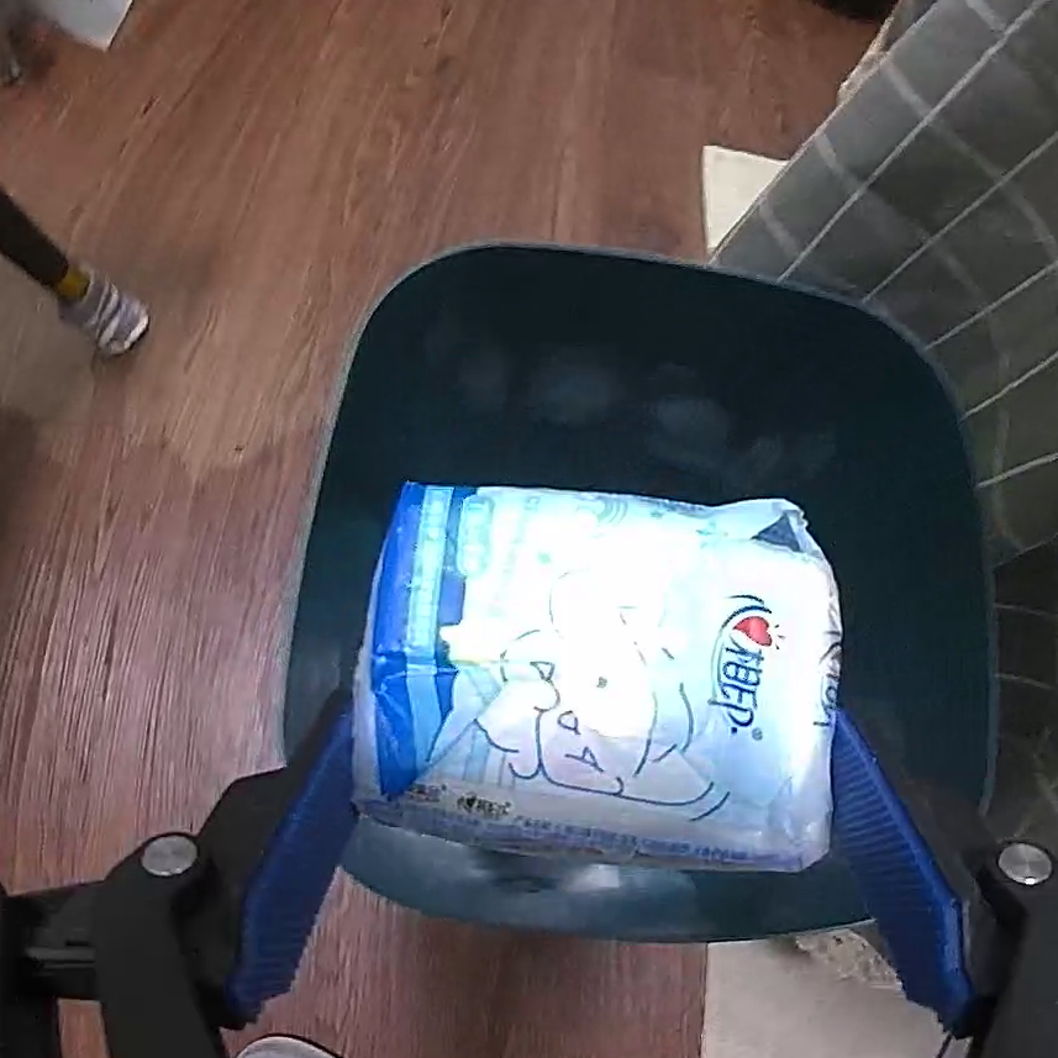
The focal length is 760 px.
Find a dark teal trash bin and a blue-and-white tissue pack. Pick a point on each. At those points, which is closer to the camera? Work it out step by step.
Dark teal trash bin: at (506, 362), depth ≈ 32.1 cm
Blue-and-white tissue pack: at (582, 674), depth ≈ 10.5 cm
Comparison: 10.5 < 32.1
Closer to the camera: blue-and-white tissue pack
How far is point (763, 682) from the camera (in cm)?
10.5
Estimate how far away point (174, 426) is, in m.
0.518
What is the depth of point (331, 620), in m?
0.225
